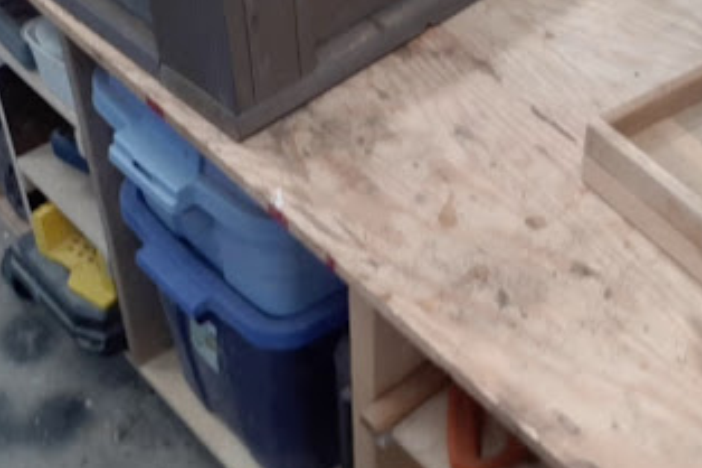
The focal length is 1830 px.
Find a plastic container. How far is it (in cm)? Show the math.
Location: (249, 354)
Endpoints: (121, 191), (336, 464)
Span in the image = √((336 − 121)² + (464 − 191)²) = 347 px
Actual span ≈ 47.4 cm
Distance from the camera = focal length × actual span / span in the image = 1830 × 47.4 / 347 = 250.0 cm
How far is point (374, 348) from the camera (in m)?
2.119
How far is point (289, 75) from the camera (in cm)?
208.3
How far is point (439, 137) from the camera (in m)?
2.091
